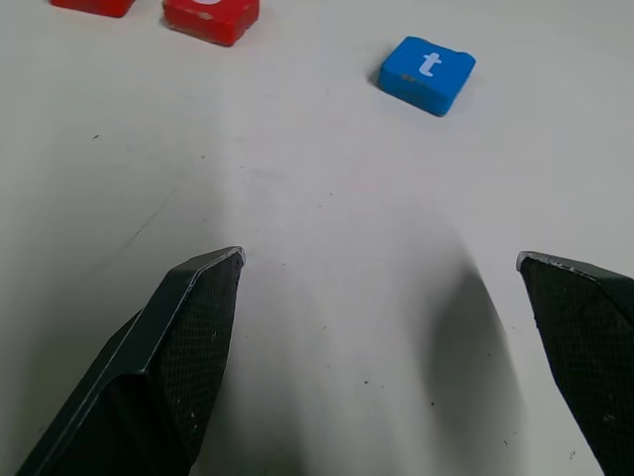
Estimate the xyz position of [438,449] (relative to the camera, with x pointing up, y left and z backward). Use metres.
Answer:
(-0.049, -0.029, -0.089)

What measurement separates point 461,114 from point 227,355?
13.1 centimetres

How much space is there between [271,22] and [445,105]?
8.6 cm

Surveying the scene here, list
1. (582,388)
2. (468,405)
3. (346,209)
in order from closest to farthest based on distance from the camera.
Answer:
(582,388) < (468,405) < (346,209)

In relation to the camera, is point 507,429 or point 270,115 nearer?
point 507,429

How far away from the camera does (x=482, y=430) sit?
0.092m

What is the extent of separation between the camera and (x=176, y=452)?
2.61 inches

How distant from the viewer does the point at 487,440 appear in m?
0.092

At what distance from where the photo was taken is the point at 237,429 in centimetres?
8.5

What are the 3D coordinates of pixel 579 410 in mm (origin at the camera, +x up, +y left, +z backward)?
(-33, -51, -75)

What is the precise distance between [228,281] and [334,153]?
63mm

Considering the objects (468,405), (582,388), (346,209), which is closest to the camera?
(582,388)

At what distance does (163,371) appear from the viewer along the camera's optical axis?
0.060 m

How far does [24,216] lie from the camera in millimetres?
106

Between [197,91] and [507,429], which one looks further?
[197,91]

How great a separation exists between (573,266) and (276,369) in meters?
0.069

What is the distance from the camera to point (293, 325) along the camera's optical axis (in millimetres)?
100

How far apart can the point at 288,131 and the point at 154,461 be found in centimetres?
10.7

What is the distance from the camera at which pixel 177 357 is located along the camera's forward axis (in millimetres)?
64

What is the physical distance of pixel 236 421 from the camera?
0.282 ft

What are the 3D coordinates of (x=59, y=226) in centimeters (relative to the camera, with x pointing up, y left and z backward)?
(0.3, 6.9, -10.6)

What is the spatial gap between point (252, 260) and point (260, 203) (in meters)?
0.020

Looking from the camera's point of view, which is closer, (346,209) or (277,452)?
(277,452)
